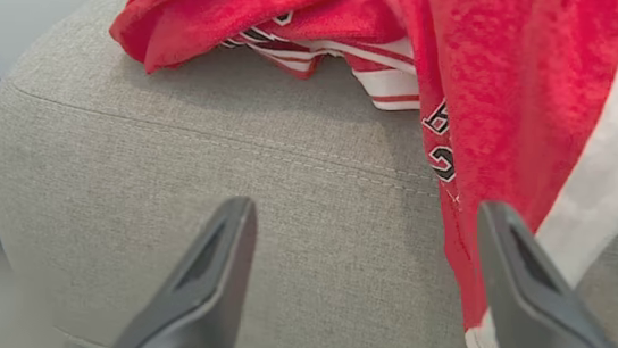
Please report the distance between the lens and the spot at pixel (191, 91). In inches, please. 13.6 in
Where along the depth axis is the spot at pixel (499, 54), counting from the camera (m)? 0.194 m
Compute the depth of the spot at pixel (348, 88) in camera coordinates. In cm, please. 32.9 cm
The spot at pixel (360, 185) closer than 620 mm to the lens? yep
